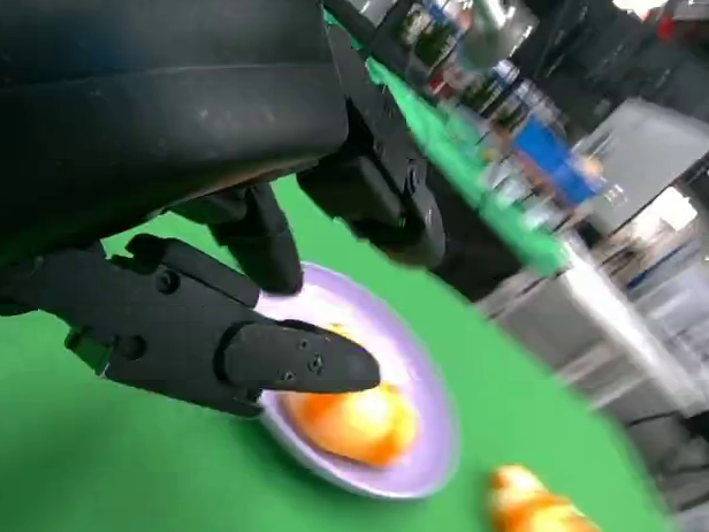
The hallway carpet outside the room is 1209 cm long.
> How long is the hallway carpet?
The hallway carpet is 1209 cm long.
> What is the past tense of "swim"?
The past tense of "swim" is "swam".
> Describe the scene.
A black gripper reaches over a green surface, where a pale purple plate holds an orange and yellow bread-like item. A similar item lies off the plate nearby. The background is a blurry, cluttered room with shelves and assorted objects.
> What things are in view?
There is a black gripper, a pale purple plate, two orange bread-like items, a green surface and blurry cluttered shelves.
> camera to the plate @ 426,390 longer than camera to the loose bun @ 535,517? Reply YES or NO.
YES
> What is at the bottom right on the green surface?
An orange and cream bread-like item
